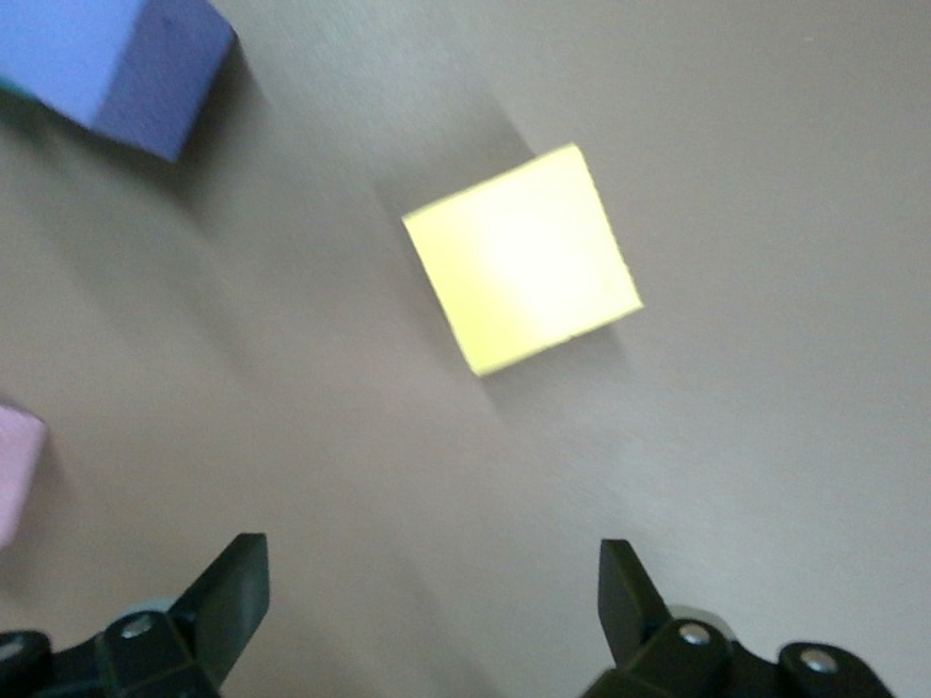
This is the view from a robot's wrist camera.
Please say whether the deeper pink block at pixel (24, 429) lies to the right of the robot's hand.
No.
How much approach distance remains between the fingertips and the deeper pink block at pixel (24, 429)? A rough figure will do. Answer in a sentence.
The axial distance from the jaws to the deeper pink block at pixel (24, 429) is 0.08 meters.
